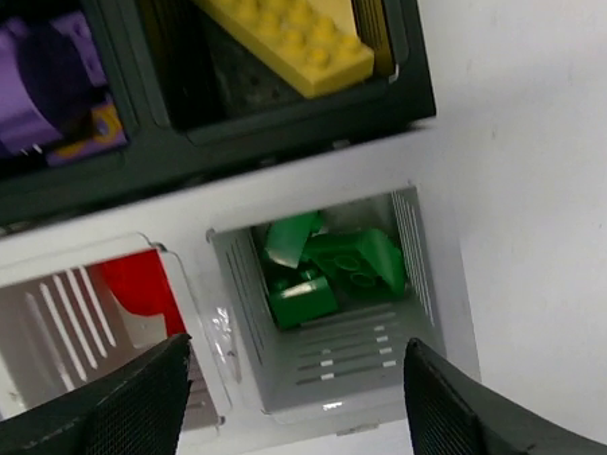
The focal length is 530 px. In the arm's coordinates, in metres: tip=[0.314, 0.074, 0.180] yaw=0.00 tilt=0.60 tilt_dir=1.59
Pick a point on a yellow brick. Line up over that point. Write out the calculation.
Yellow brick: at (277, 24)
Where the gripper would land: (311, 248)
Offset right in the picture ≈ -0.013 m
Offset up in the picture ≈ 0.100 m
Picture right, in the arm's axes = (cos(yaw), sin(yaw)) = (cos(0.00), sin(0.00)) = (1.000, 0.000)
Picture up, in the arm's axes = (-sin(yaw), cos(yaw)) = (0.000, 1.000)
Move = offset right * picture right + offset up * picture up = -0.013 * (1.000, 0.000) + 0.100 * (0.000, 1.000) = (-0.013, 0.100) m
New position = tip + move = (0.314, 0.074) + (-0.013, 0.100) = (0.301, 0.174) m
Length of the move = sqrt((-0.013)^2 + 0.100^2) = 0.101 m
Already lined up (within 0.02 m)? 0.101 >= 0.02, so no
